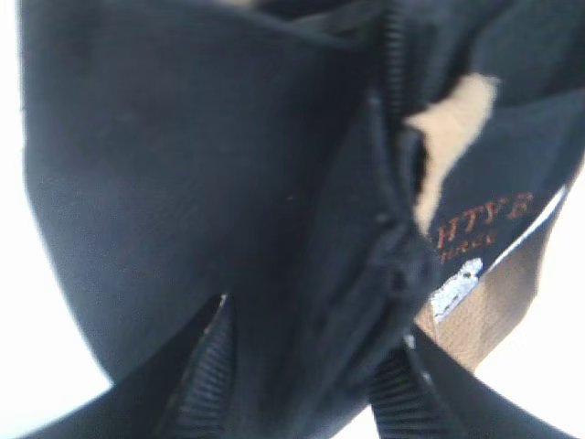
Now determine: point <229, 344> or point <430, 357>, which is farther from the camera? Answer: Point <229, 344>
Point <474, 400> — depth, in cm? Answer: Approximately 7.2 cm
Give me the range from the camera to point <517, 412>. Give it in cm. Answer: Approximately 6.9 cm
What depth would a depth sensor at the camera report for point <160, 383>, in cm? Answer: Approximately 7.5 cm
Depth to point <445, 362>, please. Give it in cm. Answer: Approximately 8.4 cm
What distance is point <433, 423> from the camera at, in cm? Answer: Approximately 6.8 cm
